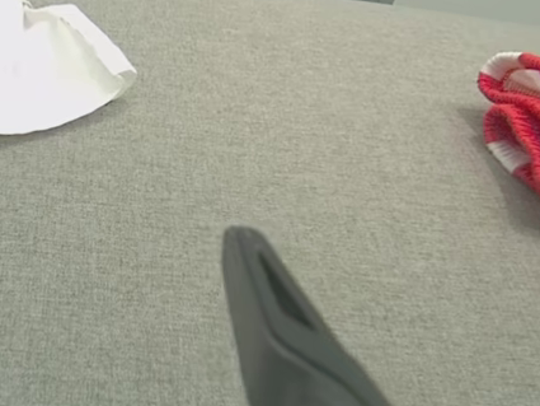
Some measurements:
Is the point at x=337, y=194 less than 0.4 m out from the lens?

Yes.

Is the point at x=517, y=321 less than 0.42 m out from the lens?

Yes.

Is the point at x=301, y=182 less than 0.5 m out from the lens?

Yes.

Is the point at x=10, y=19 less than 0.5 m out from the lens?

Yes.

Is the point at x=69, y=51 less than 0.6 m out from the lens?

Yes.

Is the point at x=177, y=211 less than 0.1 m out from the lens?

No.

